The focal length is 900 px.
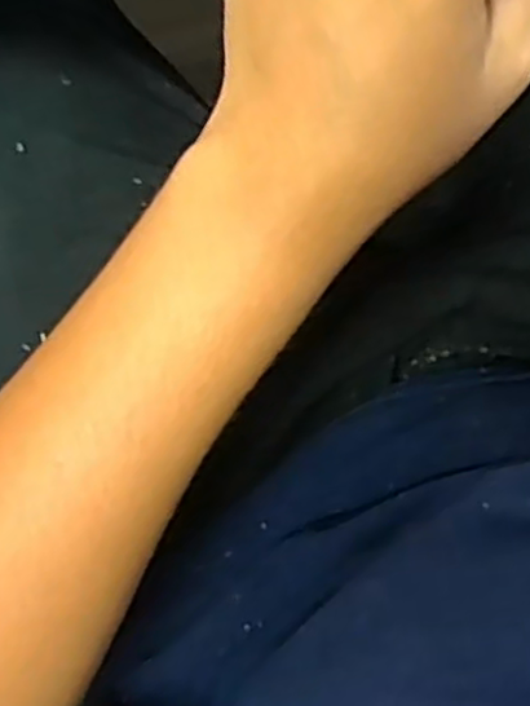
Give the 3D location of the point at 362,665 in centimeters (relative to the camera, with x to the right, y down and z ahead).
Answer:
(3.2, 10.1, 30.1)

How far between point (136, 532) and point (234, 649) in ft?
0.430

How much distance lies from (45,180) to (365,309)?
163 mm

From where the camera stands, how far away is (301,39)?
0.219 meters

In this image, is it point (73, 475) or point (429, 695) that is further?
point (429, 695)

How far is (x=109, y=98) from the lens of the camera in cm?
45.9

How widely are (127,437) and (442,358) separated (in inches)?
9.22

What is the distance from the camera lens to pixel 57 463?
0.830 ft

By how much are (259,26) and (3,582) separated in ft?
0.548

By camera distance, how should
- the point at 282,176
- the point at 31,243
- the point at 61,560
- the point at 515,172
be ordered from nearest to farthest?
the point at 282,176
the point at 61,560
the point at 31,243
the point at 515,172

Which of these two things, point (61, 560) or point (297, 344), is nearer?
point (61, 560)

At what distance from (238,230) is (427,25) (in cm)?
7.0

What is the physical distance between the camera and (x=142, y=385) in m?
0.246

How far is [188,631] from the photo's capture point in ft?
1.243

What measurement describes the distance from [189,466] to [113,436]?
0.027m

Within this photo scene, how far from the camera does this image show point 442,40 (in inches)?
8.28

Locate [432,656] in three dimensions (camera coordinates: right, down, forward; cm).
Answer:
(5.3, 9.5, 29.1)

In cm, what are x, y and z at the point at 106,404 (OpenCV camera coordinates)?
(-4.3, 1.4, 24.9)

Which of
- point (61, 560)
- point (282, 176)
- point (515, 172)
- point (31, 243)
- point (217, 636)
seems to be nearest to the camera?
point (282, 176)

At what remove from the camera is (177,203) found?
24.6 cm

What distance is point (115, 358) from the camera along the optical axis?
24.8 cm

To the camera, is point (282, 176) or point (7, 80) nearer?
point (282, 176)

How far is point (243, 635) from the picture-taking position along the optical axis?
1.231 ft
